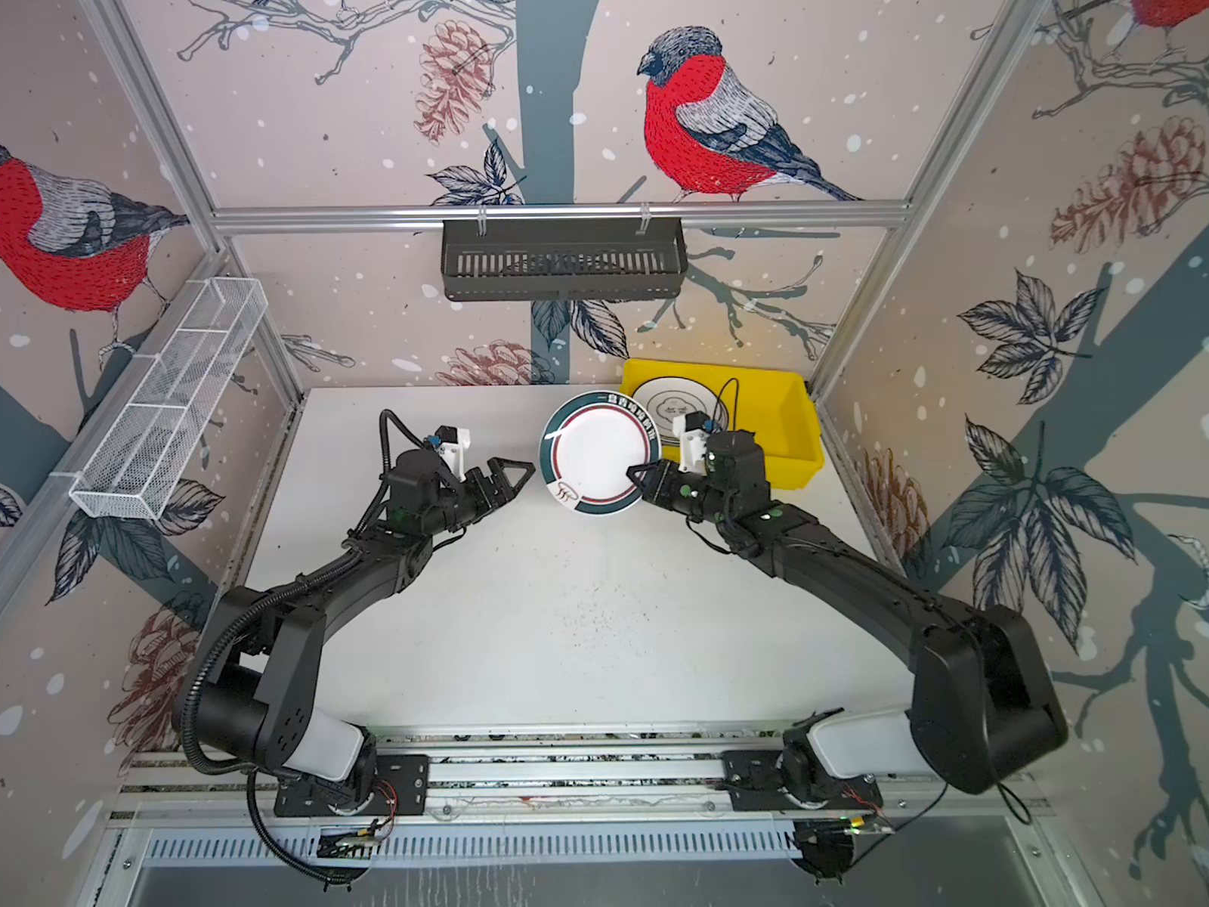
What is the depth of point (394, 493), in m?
0.69
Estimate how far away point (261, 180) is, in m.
0.93
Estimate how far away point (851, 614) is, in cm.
53.7
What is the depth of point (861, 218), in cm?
96.6
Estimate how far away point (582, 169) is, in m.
0.94
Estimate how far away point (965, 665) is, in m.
0.43
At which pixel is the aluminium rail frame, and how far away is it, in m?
(628, 775), 0.764 m
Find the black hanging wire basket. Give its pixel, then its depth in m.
(502, 261), 1.104 m
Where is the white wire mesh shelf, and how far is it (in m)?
(131, 472), 0.712 m
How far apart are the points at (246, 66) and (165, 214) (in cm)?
26.1
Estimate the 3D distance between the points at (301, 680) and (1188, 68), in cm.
103.5
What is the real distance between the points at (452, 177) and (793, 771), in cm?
100.7
